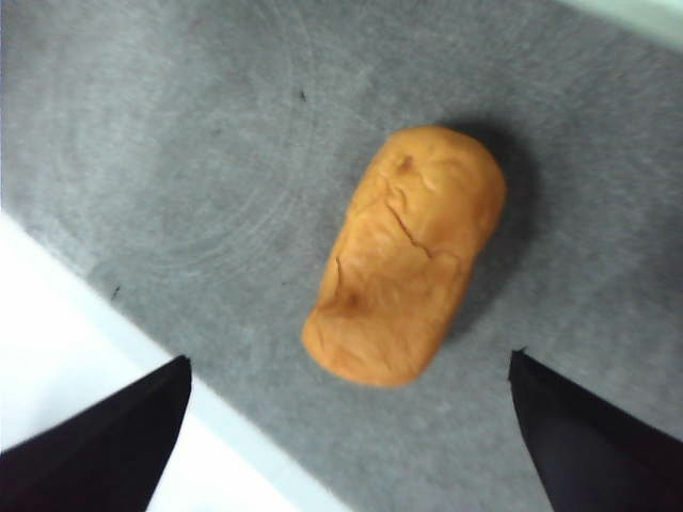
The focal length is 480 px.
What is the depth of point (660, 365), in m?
0.16
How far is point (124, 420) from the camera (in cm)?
9.2
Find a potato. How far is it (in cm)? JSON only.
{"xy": [423, 212], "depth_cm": 14.5}
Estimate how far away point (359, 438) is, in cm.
20.8
